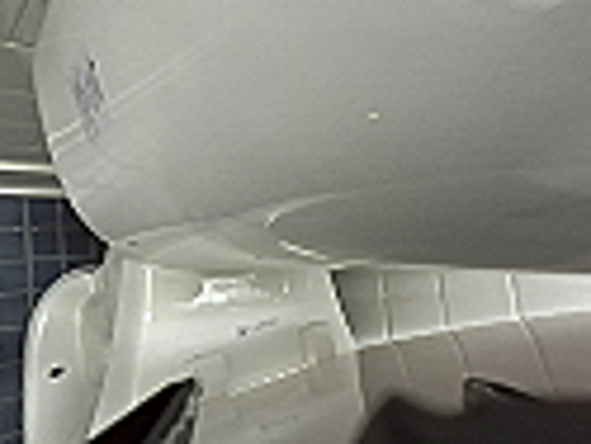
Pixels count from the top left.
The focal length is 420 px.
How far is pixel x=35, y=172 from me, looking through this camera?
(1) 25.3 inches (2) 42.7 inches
1
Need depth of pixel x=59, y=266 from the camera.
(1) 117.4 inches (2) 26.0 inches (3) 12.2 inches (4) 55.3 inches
2
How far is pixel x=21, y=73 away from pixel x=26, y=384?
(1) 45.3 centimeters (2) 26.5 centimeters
1
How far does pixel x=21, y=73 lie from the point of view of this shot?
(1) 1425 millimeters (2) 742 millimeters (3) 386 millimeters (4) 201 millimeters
3
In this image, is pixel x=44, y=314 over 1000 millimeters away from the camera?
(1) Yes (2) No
2
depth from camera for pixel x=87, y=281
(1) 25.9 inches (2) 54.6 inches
1
